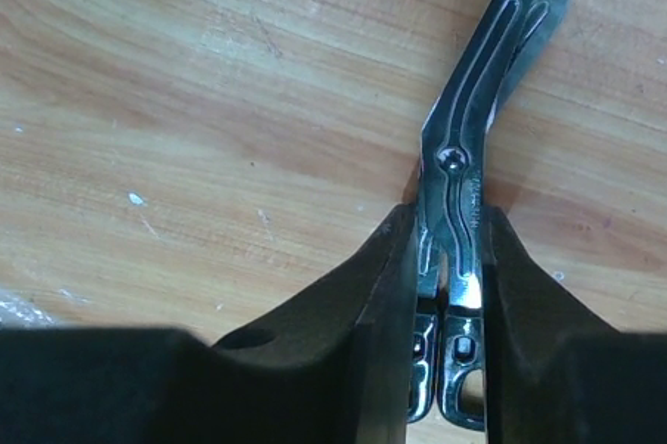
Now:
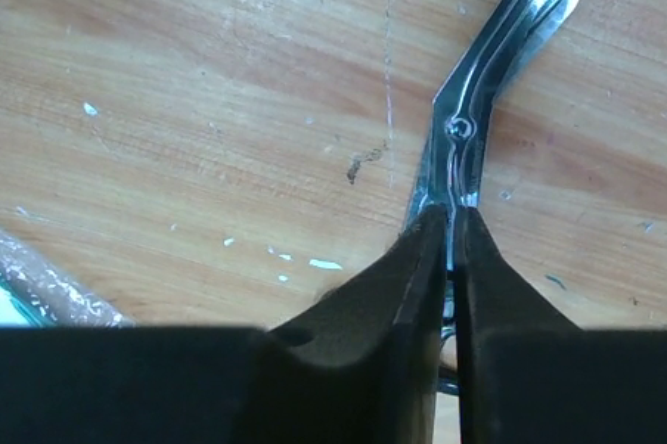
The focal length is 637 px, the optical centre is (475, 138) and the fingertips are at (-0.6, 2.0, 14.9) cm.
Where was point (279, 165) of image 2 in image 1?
[328, 250]
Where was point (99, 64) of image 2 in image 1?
[145, 156]
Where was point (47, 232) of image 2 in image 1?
[91, 312]
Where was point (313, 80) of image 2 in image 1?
[365, 170]
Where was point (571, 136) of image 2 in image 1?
[629, 220]
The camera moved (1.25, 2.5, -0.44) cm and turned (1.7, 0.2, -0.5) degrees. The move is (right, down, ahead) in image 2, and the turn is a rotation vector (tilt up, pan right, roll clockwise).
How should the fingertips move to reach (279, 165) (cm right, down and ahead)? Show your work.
Match in image 1: (328, 250)
Lens distortion: small
Corrected for the turn = (328, 250) rotated by (-1.7, -0.2, 0.5) degrees = (324, 268)
Parallax in y = 268 − 165 = 103 px
Pixels from centre = 268 − 138 = 130 px
Depth = (focal length × move down − pixels from centre × move ahead) / parallax = (637 × 2.5 − 130 × (-0.44)) / 103 = (1592.5 − (-57.2)) / 103 = 1649.7 / 103 = 16.0 cm
Right of the camera = (x − centre x) × depth / focal length = (279 − 475) × 16.0 / 637 = -4.9 cm
Down from the camera = (y − centre y) × depth / focal length = (165 − 138) × 16.0 / 637 = 0.7 cm
From the fingertips = (right, down, depth) − fingertips = (-4.9, 0.7, 16.0) − (-0.6, 2.0, 14.9) = (-4.3, -1.3, 1.1) cm
If I closed now, would that point be between the fingertips? no
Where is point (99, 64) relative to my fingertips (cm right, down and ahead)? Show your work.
Match in image 1: (145, 156)
Lens distortion: small
Corrected for the turn = (145, 156) rotated by (-1.7, -0.2, 0.5) degrees = (142, 172)
Parallax in y = 172 − 64 = 108 px
Pixels from centre = 172 − 138 = 34 px
Depth = (focal length × move down − pixels from centre × move ahead) / parallax = (637 × 2.5 − 34 × (-0.44)) / 108 = (1592.5 − (-14.96)) / 108 = 1607.46 / 108 = 14.9 cm
Right of the camera = (x − centre x) × depth / focal length = (99 − 475) × 14.9 / 637 = -8.8 cm
Down from the camera = (y − centre y) × depth / focal length = (64 − 138) × 14.9 / 637 = -1.7 cm
From the fingertips = (right, down, depth) − fingertips = (-8.8, -1.7, 14.9) − (-0.6, 2.0, 14.9) = (-8.2, -3.7, 0.0) cm
If I closed now, would that point be between the fingertips? no
